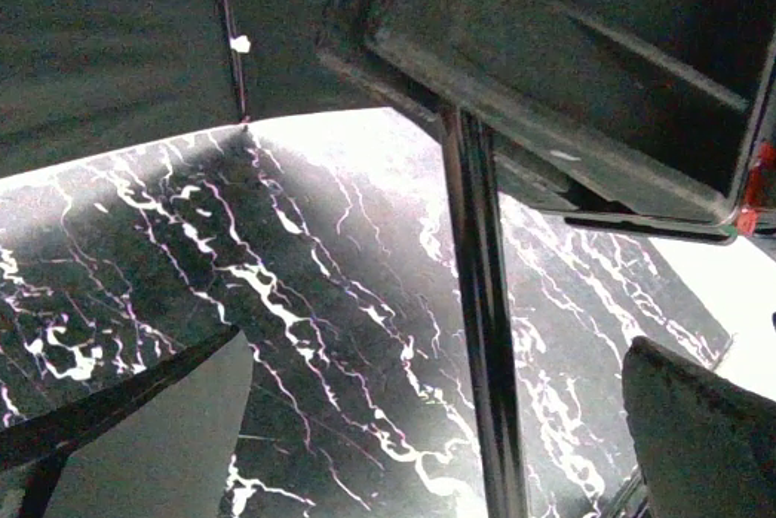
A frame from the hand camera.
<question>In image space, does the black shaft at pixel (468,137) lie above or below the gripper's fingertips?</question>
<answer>above</answer>
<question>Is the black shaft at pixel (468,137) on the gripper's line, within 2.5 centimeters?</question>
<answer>no</answer>
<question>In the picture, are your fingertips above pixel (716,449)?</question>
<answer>yes</answer>
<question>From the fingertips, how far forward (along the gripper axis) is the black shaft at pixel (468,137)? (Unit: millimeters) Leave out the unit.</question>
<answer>12</answer>
